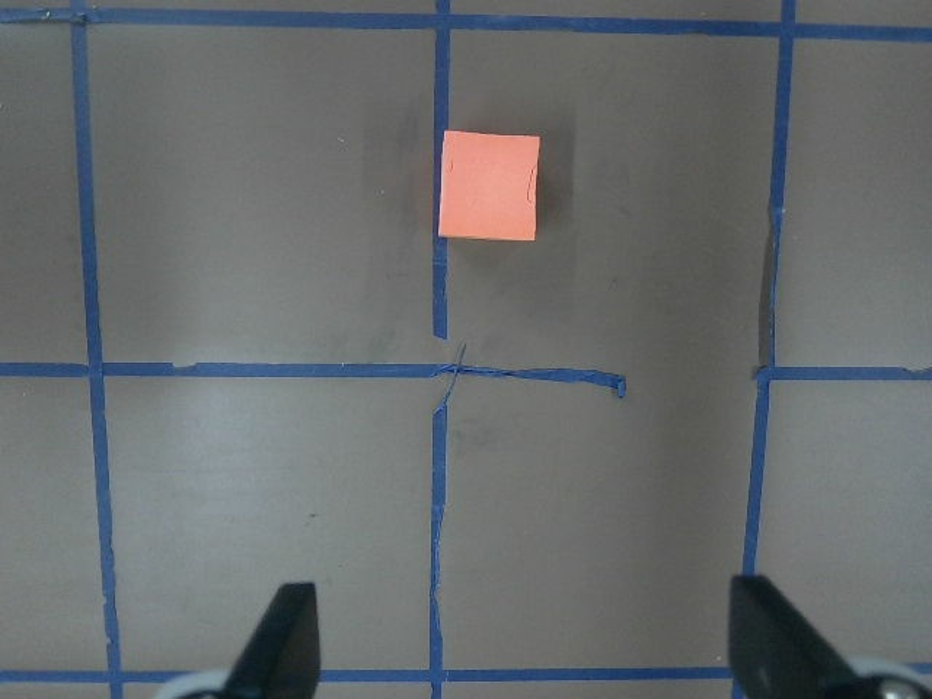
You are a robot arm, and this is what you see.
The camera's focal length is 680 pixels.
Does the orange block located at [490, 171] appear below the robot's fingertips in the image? no
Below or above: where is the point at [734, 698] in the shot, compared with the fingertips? below
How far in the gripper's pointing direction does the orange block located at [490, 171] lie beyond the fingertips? around 27.7 centimetres
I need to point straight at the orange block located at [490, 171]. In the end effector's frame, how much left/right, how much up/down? left 0.1 centimetres; up 14.2 centimetres
